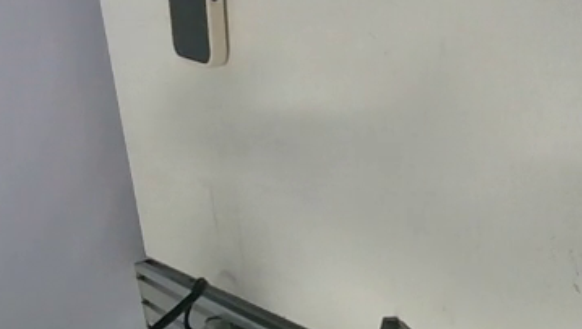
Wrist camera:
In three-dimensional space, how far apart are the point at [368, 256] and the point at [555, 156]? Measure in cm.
14.3 centimetres.
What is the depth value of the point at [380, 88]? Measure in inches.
13.6 inches.
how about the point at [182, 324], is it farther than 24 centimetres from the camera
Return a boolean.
True
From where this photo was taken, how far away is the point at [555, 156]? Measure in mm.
257 millimetres.
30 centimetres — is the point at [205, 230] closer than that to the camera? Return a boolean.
False
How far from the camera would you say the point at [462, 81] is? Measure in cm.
29.4 centimetres.
